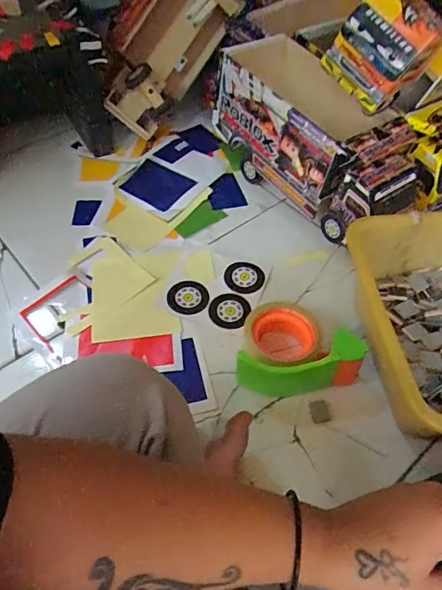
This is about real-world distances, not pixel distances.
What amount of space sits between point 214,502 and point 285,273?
422 millimetres

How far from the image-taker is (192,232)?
2.351 ft

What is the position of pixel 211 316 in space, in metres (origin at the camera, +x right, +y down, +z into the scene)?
(-0.012, 0.029, 0.615)

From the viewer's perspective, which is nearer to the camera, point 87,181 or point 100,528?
point 100,528

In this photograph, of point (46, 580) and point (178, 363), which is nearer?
point (46, 580)

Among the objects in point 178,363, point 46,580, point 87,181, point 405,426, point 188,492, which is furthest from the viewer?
point 87,181

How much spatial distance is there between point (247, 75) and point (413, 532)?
1.934 feet

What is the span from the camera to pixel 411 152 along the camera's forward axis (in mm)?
669

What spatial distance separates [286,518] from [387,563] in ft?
0.207

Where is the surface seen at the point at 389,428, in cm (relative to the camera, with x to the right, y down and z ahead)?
(19.3, 15.3, 52.0)

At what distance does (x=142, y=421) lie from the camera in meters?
0.316

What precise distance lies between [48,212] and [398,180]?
1.724 feet

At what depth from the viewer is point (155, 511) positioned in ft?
0.882

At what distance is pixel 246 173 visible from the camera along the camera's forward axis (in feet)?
2.568

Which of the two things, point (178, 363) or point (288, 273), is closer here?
point (178, 363)

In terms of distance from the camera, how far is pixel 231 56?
0.674m

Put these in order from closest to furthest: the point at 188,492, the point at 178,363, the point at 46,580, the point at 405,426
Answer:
the point at 46,580 → the point at 188,492 → the point at 405,426 → the point at 178,363

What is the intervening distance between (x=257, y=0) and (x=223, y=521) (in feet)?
3.084

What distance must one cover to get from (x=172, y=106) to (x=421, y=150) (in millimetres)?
444

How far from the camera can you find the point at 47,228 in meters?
0.713

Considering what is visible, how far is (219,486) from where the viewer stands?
0.302 metres

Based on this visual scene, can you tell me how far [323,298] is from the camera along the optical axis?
0.641 meters

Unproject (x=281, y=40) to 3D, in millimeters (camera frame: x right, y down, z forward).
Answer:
(95, -399, 712)
